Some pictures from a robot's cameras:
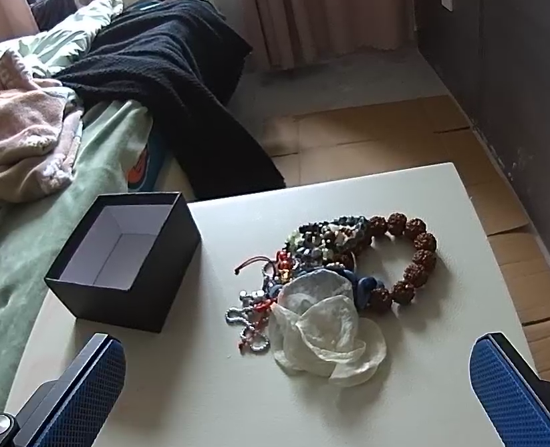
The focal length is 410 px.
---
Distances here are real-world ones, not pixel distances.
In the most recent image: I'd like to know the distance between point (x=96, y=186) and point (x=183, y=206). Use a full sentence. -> In the real scene, point (x=96, y=186) and point (x=183, y=206) are separated by 26.1 centimetres, point to point.
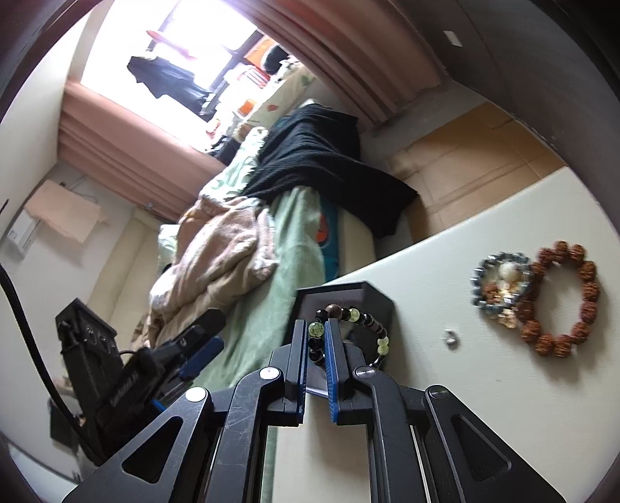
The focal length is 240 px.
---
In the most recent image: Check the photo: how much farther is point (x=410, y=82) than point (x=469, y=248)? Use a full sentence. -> The additional distance from the camera to point (x=410, y=82), beyond point (x=469, y=248), is 80.0 centimetres.
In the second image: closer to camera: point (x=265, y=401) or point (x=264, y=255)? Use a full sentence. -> Looking at point (x=265, y=401) and point (x=264, y=255), what sits nearer the lens is point (x=265, y=401).
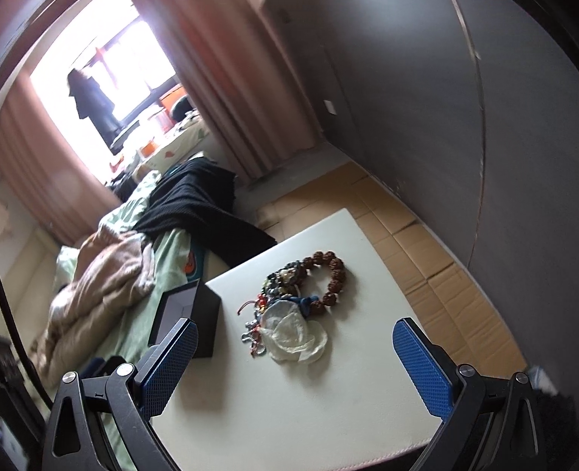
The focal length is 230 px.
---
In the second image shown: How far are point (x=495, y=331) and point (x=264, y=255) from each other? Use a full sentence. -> Taking depth into account, point (x=495, y=331) and point (x=264, y=255) are 43.8 centimetres apart.
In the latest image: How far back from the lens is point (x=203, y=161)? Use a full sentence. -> The range from the camera to point (x=203, y=161) is 120.5 centimetres.
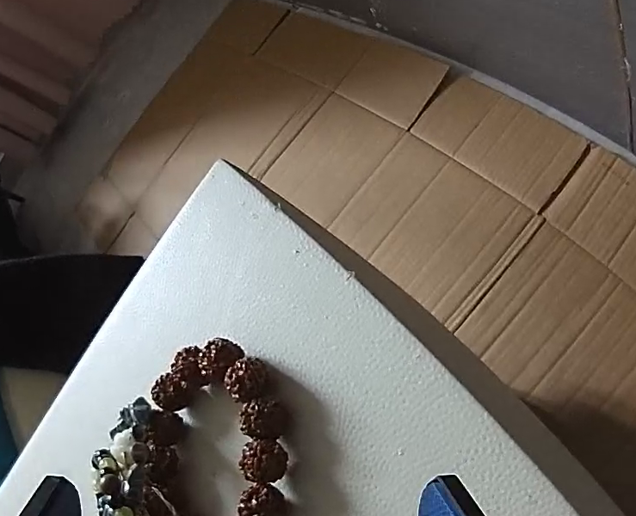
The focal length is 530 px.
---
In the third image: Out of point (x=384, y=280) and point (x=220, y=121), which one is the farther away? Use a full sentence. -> As for point (x=384, y=280) and point (x=220, y=121), the farther away is point (x=220, y=121).
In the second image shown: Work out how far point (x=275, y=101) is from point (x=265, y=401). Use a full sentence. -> The segment joining point (x=275, y=101) and point (x=265, y=401) has a length of 166.0 centimetres.
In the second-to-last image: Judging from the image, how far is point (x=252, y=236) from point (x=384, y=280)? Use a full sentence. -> Going straight from point (x=252, y=236) to point (x=384, y=280) covers 81.8 centimetres.
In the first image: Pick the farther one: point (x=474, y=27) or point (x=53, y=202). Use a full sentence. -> Of point (x=474, y=27) and point (x=53, y=202), the more distant from the viewpoint is point (x=474, y=27).
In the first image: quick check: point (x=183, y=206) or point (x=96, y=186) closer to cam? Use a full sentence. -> Of point (x=183, y=206) and point (x=96, y=186), the one in front from the camera's view is point (x=183, y=206).
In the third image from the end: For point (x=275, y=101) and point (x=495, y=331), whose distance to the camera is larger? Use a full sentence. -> Of point (x=275, y=101) and point (x=495, y=331), the one with the larger depth is point (x=275, y=101).
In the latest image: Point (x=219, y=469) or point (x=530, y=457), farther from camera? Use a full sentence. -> Of the pair point (x=219, y=469) and point (x=530, y=457), the one farther out is point (x=219, y=469).
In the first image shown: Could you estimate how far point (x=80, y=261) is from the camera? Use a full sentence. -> Point (x=80, y=261) is at a depth of 36.7 centimetres.
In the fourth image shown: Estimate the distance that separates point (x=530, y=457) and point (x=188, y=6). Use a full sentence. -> Measured in 3D, the distance from point (x=530, y=457) to point (x=188, y=6) is 141.4 centimetres.
